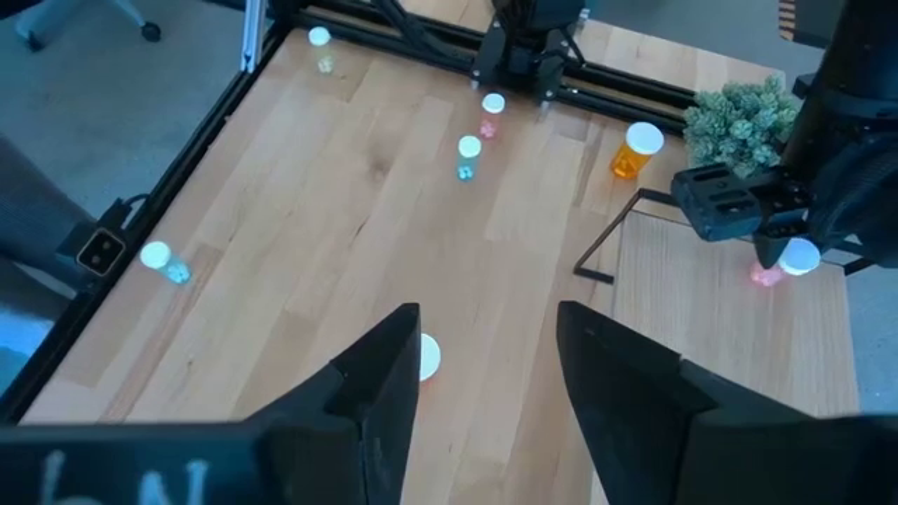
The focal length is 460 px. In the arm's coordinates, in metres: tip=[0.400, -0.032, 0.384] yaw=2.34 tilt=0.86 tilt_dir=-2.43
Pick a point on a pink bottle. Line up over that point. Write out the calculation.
Pink bottle: pixel (800, 258)
Where the gripper would land: (430, 459)
Error right in the picture ≈ 0.268 m
Error up in the picture ≈ 0.122 m
Picture right, in the arm's axes = (cos(yaw), sin(yaw)) = (cos(2.34), sin(2.34)) = (-0.696, 0.718)
Picture up, in the arm's axes = (-sin(yaw), cos(yaw)) = (-0.718, -0.696)
Move = error right · picture right + error up · picture up = 0.268 · (-0.696, 0.718) + 0.122 · (-0.718, -0.696) = (-0.274, 0.108) m
Goal = tip + move = (0.400, -0.032) + (-0.274, 0.108) = (0.126, 0.076) m
Distance to move = √((-0.274)² + 0.108²) = 0.295 m
Lined up before the move (within 0.02 m)? 0.295 ≥ 0.02, so no
